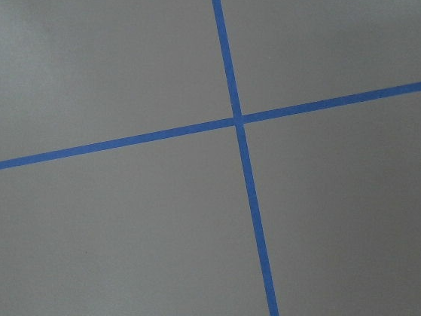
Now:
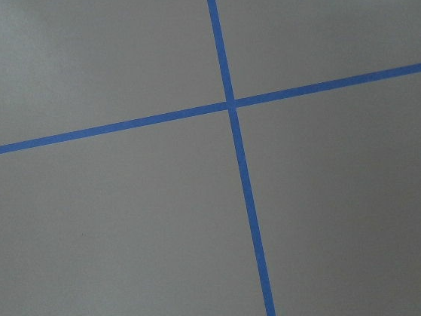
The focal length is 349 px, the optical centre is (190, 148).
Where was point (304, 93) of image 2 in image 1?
[312, 109]
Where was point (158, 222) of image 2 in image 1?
[164, 239]
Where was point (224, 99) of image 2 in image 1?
[231, 115]
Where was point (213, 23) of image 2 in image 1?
[220, 37]
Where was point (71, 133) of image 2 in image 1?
[75, 148]
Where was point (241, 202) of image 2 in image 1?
[248, 219]
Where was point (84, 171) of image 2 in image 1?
[89, 187]
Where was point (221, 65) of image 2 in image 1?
[227, 81]
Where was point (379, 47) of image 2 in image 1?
[386, 64]
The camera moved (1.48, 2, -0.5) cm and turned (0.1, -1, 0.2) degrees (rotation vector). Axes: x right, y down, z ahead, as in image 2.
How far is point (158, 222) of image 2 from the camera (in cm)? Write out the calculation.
In image 1: (164, 239)
Lens distortion: small
Corrected for the turn = (164, 239) rotated by (-0.1, 1, -0.2) degrees = (170, 240)
Shift in y = 240 − 222 = 18 px
Pixels from centre = 240 − 148 = 92 px
Depth = (focal length × move down − pixels from centre × move ahead) / shift = (349 × 2 − 92 × (-0.5)) / 18 = (698 − (-46)) / 18 = 744 / 18 = 41.3 cm
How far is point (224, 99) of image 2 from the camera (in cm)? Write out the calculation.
In image 1: (231, 115)
Lens distortion: small
Corrected for the turn = (231, 115) rotated by (-0.1, 1, -0.2) degrees = (237, 115)
Shift in y = 115 − 99 = 16 px
Pixels from centre = 115 − 148 = -33 px
Depth = (focal length × move down − pixels from centre × move ahead) / shift = (349 × 2 − (-33) × (-0.5)) / 16 = (698 − 16.5) / 16 = 681.5 / 16 = 42.6 cm
